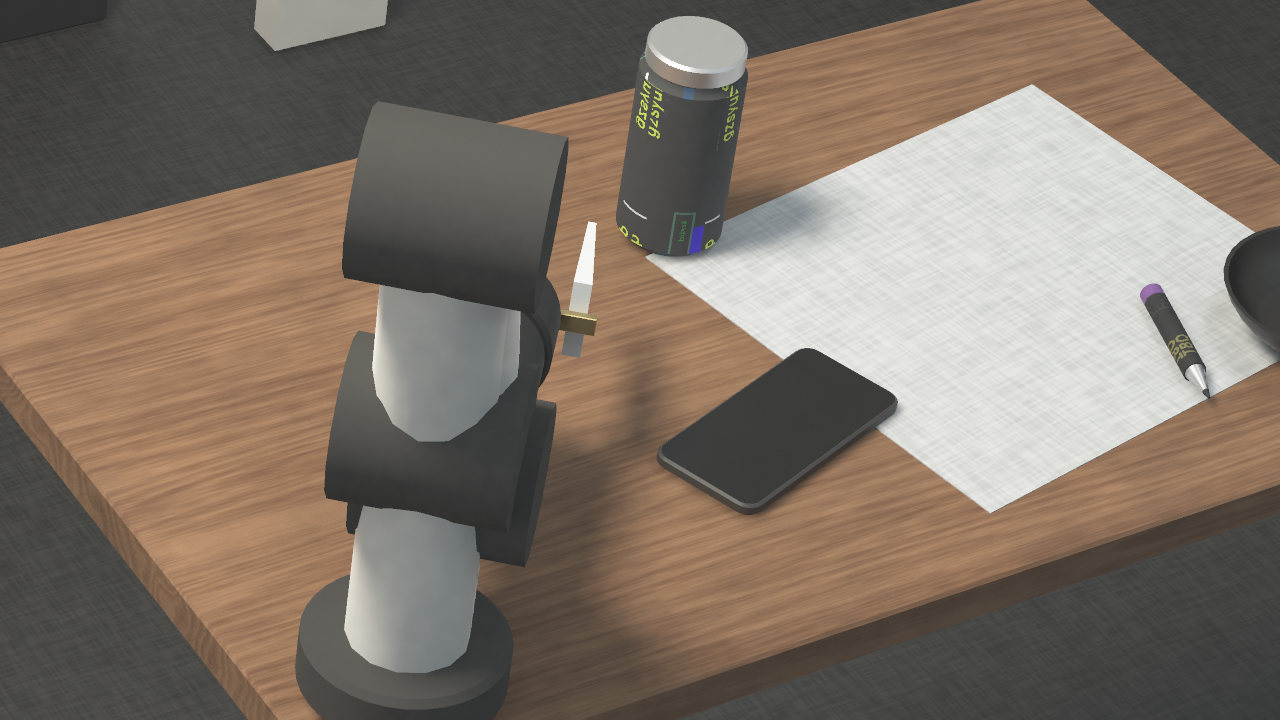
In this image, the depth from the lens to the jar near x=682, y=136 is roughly two hundred sixty-five centimetres.
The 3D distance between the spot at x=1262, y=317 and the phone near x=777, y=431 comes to thirty-six centimetres.
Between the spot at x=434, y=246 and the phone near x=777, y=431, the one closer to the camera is the spot at x=434, y=246.
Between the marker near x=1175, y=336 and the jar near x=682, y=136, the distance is thirty-three centimetres.
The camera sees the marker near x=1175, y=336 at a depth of two hundred sixty-nine centimetres.
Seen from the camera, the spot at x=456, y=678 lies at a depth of two hundred thirty-two centimetres.
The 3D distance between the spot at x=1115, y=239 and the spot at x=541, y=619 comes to fifty-six centimetres.
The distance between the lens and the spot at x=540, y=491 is two hundred thirty-three centimetres.
